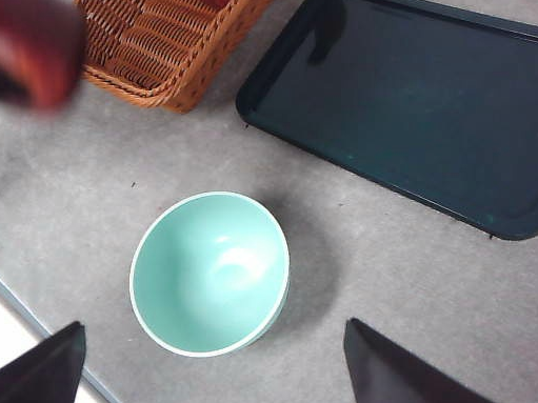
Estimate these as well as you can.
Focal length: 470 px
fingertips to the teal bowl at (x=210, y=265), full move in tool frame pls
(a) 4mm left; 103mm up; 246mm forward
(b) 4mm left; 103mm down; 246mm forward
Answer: (b) 4mm left; 103mm down; 246mm forward
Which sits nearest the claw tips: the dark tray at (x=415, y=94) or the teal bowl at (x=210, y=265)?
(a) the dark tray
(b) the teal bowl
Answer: (b) the teal bowl
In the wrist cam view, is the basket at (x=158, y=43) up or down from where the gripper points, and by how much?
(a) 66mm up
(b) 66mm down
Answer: (a) 66mm up
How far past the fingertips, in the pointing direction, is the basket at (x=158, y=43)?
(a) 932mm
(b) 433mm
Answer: (b) 433mm
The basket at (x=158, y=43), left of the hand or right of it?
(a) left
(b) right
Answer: (a) left
